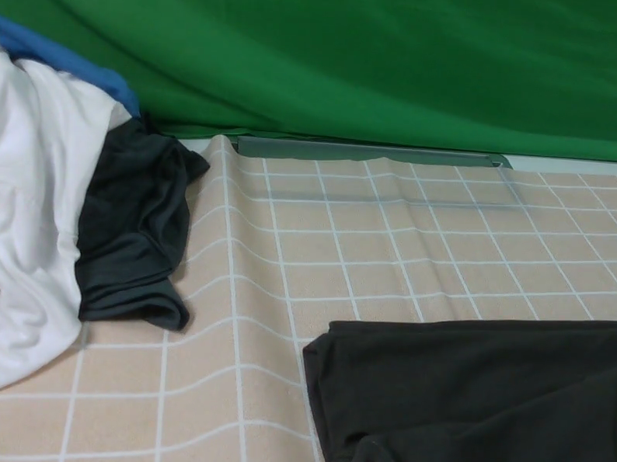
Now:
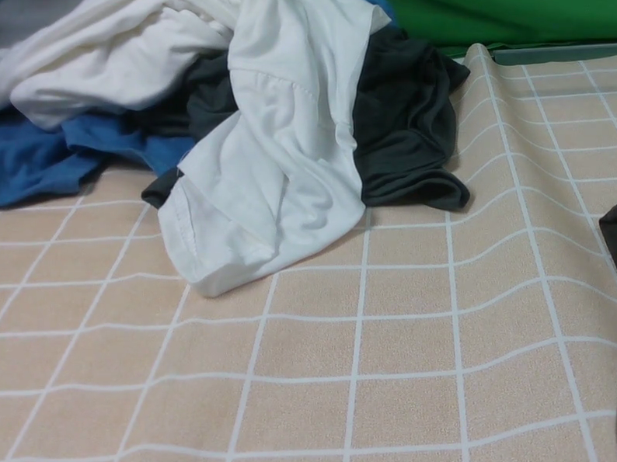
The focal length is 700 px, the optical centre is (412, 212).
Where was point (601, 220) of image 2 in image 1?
[304, 348]
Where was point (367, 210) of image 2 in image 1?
[85, 326]
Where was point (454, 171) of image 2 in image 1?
[180, 281]
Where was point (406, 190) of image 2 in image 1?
[126, 308]
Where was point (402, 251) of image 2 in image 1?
[114, 377]
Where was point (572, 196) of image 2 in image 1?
[285, 317]
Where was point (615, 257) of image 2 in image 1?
[309, 389]
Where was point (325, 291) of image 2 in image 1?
[28, 425]
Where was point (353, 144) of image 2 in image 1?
[76, 254]
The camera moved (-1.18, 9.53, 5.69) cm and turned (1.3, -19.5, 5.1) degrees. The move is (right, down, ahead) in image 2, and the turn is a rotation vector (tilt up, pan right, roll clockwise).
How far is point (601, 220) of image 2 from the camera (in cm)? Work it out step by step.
Match in image 1: (304, 348)
Lens distortion: small
With the camera's turn undone = (304, 348) rotated by (-1.3, 19.5, -5.1) degrees = (558, 364)
Disparity in y = 364 - 220 = 144 px
Pixels from centre = 364 - 212 = 152 px
Depth = (focal length · move down - pixels from centre · move ahead) / disparity = (700 · 9.53 - 152 · 5.69) / 144 = (6671 - 864.88) / 144 = 5806.12 / 144 = 40.3 cm
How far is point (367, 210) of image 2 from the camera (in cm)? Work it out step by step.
Match in image 1: (85, 326)
Lens distortion: small
With the camera's turn undone = (85, 326) rotated by (-1.3, 19.5, -5.1) degrees = (354, 348)
Disparity in y = 348 - 210 = 138 px
Pixels from centre = 348 - 212 = 136 px
Depth = (focal length · move down - pixels from centre · move ahead) / disparity = (700 · 9.53 - 136 · 5.69) / 138 = (6671 - 773.84) / 138 = 5897.16 / 138 = 42.7 cm
